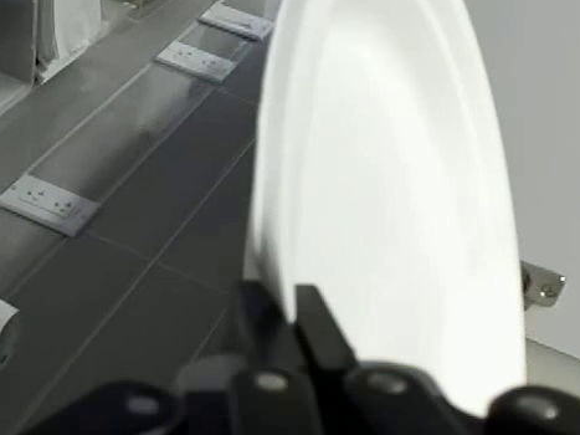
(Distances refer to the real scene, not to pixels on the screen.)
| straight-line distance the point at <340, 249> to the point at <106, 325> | 75.4 cm |
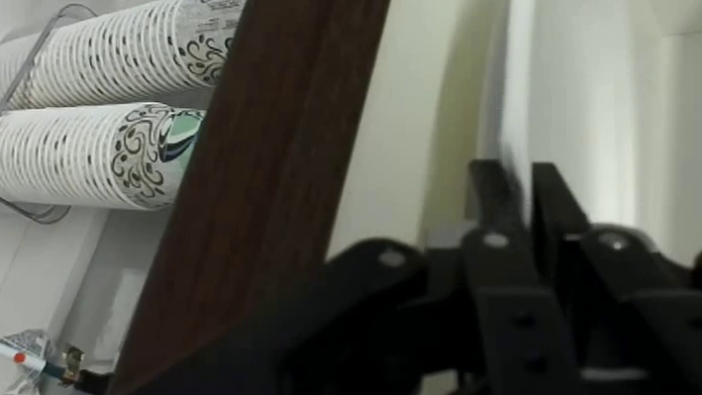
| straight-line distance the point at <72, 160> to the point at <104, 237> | 18.5 cm |
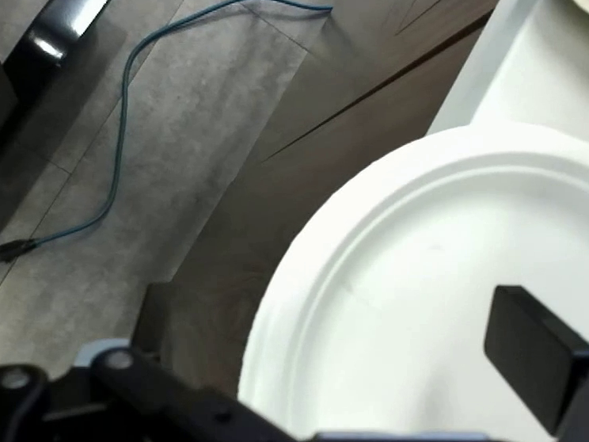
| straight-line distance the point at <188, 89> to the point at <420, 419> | 90.9 cm |
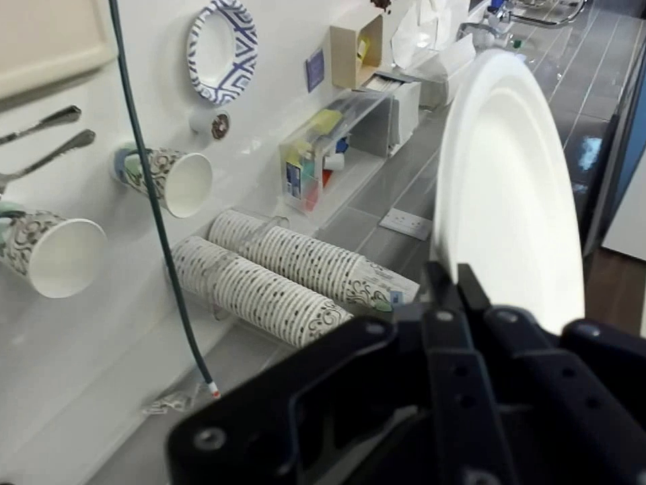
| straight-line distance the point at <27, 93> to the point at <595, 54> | 219.9 cm |
